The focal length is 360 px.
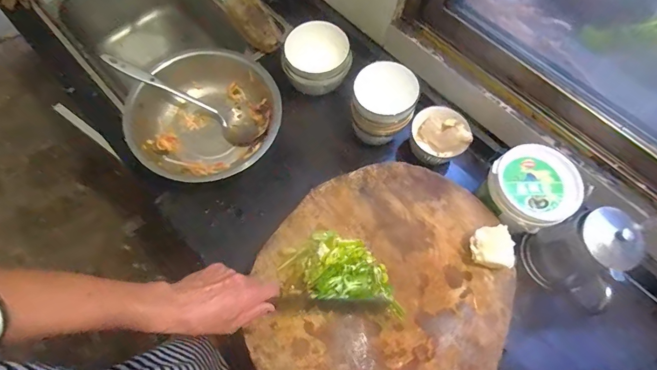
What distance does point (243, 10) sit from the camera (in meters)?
0.795

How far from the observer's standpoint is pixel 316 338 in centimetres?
51.5

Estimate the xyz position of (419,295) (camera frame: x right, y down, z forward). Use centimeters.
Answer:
(13.4, 16.5, 55.0)

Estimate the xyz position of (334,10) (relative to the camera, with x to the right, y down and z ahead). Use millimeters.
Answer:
(17, -520, 1096)

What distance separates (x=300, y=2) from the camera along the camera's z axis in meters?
1.057

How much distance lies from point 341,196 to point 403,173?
112mm

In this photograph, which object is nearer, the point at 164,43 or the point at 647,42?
the point at 647,42

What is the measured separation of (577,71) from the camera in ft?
2.301

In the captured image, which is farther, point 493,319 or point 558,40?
point 558,40

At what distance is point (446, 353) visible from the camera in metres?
0.526

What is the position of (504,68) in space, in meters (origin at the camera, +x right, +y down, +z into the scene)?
(0.327, -0.217, 0.706)

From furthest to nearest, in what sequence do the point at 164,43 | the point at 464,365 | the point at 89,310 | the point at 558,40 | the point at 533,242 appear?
the point at 164,43
the point at 558,40
the point at 533,242
the point at 464,365
the point at 89,310

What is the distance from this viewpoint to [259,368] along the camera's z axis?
19.48 inches

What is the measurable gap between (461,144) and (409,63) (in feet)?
1.218

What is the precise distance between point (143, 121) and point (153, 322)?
1.368 ft

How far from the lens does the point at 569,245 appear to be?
583mm

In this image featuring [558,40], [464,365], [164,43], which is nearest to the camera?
[464,365]

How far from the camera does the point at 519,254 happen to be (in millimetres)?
650

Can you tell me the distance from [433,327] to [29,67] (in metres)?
0.847

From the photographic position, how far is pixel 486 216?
0.602m

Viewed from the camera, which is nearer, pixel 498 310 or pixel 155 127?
pixel 498 310

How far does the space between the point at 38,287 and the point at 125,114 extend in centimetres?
37.4

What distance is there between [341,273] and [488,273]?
0.732 feet
